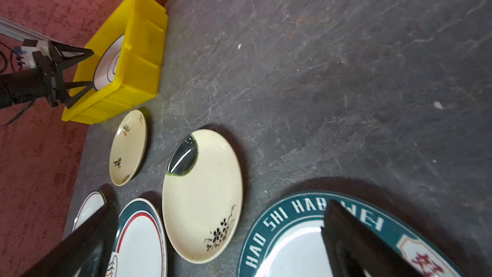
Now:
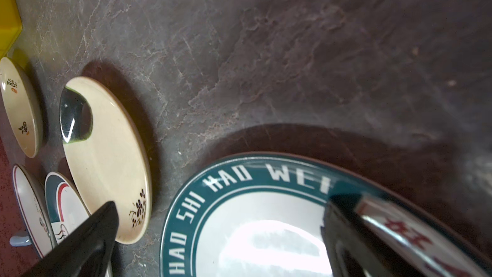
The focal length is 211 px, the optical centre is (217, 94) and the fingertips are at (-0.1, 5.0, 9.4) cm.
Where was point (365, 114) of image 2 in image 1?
[393, 173]
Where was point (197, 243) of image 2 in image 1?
[271, 248]
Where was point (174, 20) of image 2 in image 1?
[281, 110]
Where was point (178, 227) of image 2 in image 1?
[261, 231]
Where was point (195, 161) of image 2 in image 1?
[277, 198]
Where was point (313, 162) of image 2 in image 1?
[363, 201]
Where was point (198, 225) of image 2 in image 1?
[275, 235]
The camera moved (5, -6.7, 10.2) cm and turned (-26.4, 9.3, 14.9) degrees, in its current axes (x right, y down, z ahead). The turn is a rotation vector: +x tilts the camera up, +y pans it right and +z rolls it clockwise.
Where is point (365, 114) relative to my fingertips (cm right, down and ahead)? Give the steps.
Match in image 1: (393, 173)
Lens distortion: small, but non-square pixels can throw off triangulation
Depth by eye ≈ 8.6 cm
Right of the camera = (x − centre x) × depth / focal length = (365 − 217) × 8.6 / 211 = 6.0 cm
Down from the camera = (y − centre y) × depth / focal length = (114 − 94) × 8.6 / 211 = 0.8 cm
From the fingertips = (right, down, depth) − fingertips = (6.0, 0.8, 8.6) − (-0.1, 5.0, 9.4) = (6.1, -4.2, -0.8) cm
If I closed now, would that point be between the fingertips? no
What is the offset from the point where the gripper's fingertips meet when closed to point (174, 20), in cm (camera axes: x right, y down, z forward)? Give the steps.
Match in image 1: (281, 110)
Lens distortion: small
Without the rotation = (281, 110) rotated by (26.4, -9.3, -14.9) degrees = (238, -3)
Shift in x = 238 − 174 = 64 px
Pixels from centre = 238 − 217 = 21 px
Depth = (focal length × move right − pixels from centre × move ahead) / shift = (211 × 5 − 21 × 10.2) / 64 = (1055 − 214.2) / 64 = 840.8 / 64 = 13.1 cm
Right of the camera ≈ -2.7 cm
Down from the camera ≈ -4.3 cm
From the fingertips = (right, down, depth) − fingertips = (-2.7, -4.3, 13.1) − (-0.1, 5.0, 9.4) = (-2.6, -9.3, 3.7) cm
If I closed now, would that point be between the fingertips? no
